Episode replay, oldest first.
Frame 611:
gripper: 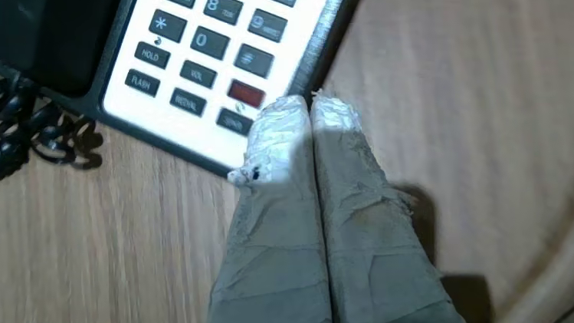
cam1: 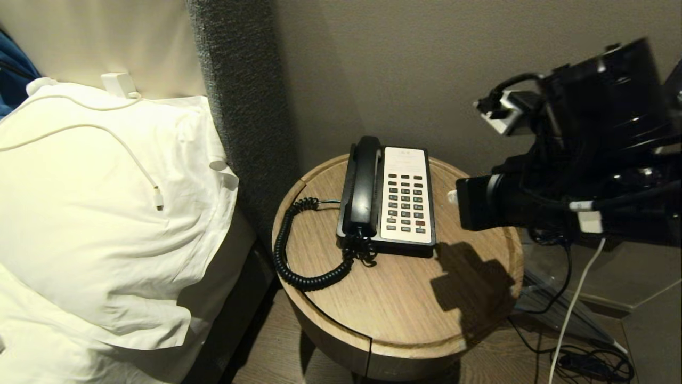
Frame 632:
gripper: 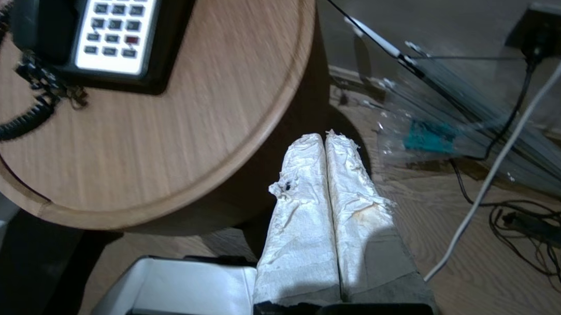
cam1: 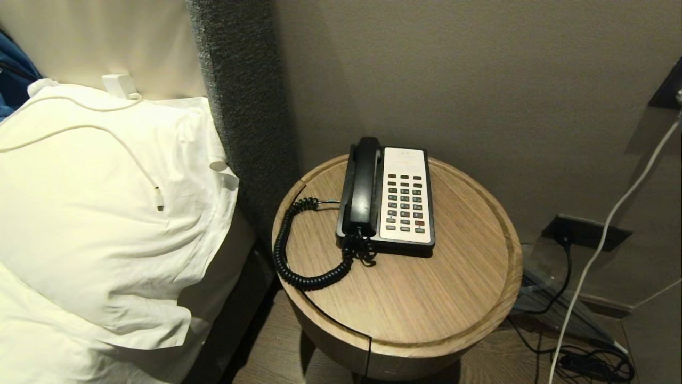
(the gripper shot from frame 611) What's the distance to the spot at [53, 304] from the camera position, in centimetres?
~24.6cm
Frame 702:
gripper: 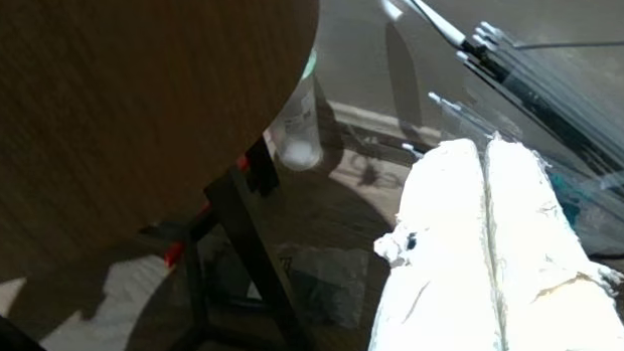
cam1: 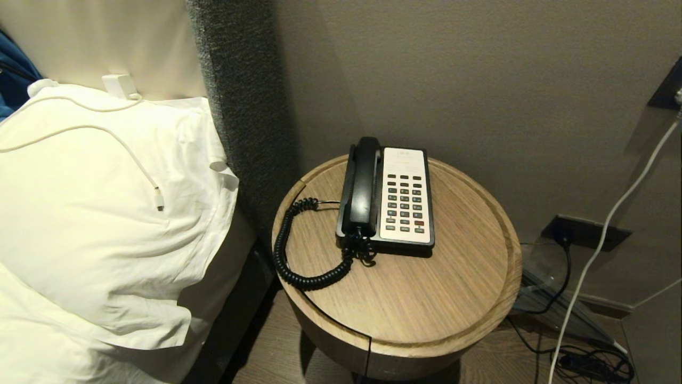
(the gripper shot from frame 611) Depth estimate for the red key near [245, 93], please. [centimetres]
~20.6cm
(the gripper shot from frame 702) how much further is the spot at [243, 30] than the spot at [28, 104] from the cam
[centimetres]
~5.3cm
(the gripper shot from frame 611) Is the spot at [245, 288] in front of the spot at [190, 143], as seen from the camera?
yes
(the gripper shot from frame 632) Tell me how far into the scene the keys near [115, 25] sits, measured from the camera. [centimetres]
~33.1cm
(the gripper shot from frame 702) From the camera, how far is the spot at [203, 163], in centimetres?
~36.1cm
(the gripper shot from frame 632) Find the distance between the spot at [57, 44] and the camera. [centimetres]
~33.2cm
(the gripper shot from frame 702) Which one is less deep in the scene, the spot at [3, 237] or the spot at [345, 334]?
the spot at [3, 237]
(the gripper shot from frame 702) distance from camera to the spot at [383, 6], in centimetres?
~72.2cm
